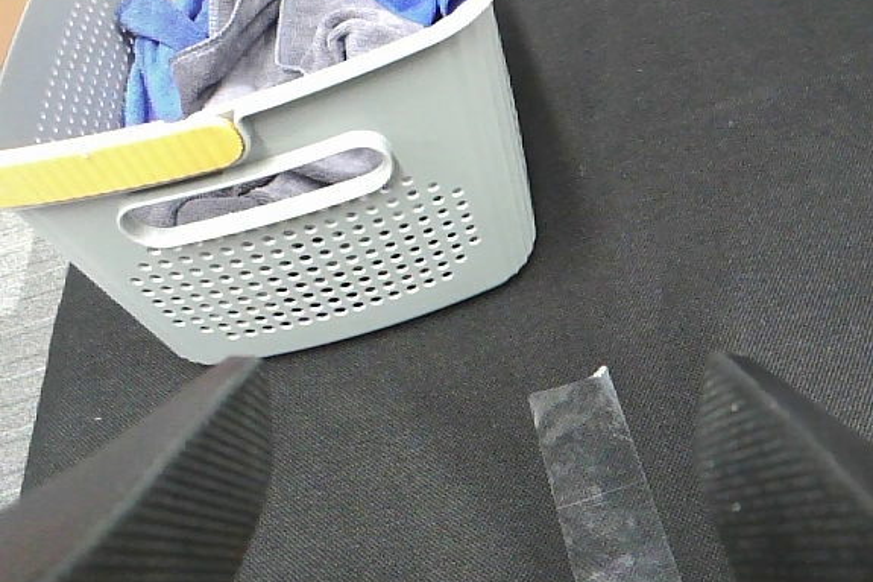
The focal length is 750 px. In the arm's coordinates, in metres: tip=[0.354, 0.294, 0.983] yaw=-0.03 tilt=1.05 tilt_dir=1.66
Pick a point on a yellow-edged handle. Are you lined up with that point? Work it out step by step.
Yellow-edged handle: pixel (122, 167)
Where the gripper would land, going straight down: below the picture
Gap right in the picture ≈ -0.160 m
Gap up in the picture ≈ 0.148 m
Picture right, in the arm's axes = (cos(yaw), sin(yaw)) = (cos(-0.03), sin(-0.03)) = (1.000, -0.030)
Picture up, in the arm's axes = (-sin(yaw), cos(yaw)) = (0.030, 1.000)
Move = gap right × picture right + gap up × picture up = -0.160 × (1.000, -0.030) + 0.148 × (0.030, 1.000) = (-0.156, 0.153) m
Target = tip + move = (0.354, 0.294) + (-0.156, 0.153) = (0.198, 0.447) m
Distance to move = √((-0.156)² + 0.153²) = 0.219 m
Lined up (within 0.02 m)? 0.219 ≥ 0.02, so no
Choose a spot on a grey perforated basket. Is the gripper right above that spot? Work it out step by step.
Grey perforated basket: pixel (380, 260)
Where the gripper would land, going straight down: below the picture
Gap right in the picture ≈ -0.087 m
Gap up in the picture ≈ 0.169 m
Picture right, in the arm's axes = (cos(yaw), sin(yaw)) = (cos(-0.03), sin(-0.03)) = (1.000, -0.030)
Picture up, in the arm's axes = (-sin(yaw), cos(yaw)) = (0.030, 1.000)
Move = gap right × picture right + gap up × picture up = -0.087 × (1.000, -0.030) + 0.169 × (0.030, 1.000) = (-0.082, 0.172) m
Target = tip + move = (0.354, 0.294) + (-0.082, 0.172) = (0.272, 0.466) m
Distance to move = √((-0.082)² + 0.172²) = 0.191 m
Lined up (within 0.02 m)? 0.191 ≥ 0.02, so no
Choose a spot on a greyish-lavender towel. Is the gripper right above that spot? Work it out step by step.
Greyish-lavender towel: pixel (290, 25)
Where the gripper would land, going straight down: below the picture
Gap right in the picture ≈ -0.148 m
Gap up in the picture ≈ 0.329 m
Picture right, in the arm's axes = (cos(yaw), sin(yaw)) = (cos(-0.03), sin(-0.03)) = (1.000, -0.030)
Picture up, in the arm's axes = (-sin(yaw), cos(yaw)) = (0.030, 1.000)
Move = gap right × picture right + gap up × picture up = -0.148 × (1.000, -0.030) + 0.329 × (0.030, 1.000) = (-0.138, 0.333) m
Target = tip + move = (0.354, 0.294) + (-0.138, 0.333) = (0.216, 0.627) m
Distance to move = √((-0.138)² + 0.333²) = 0.360 m
Lined up (within 0.02 m)? 0.360 ≥ 0.02, so no
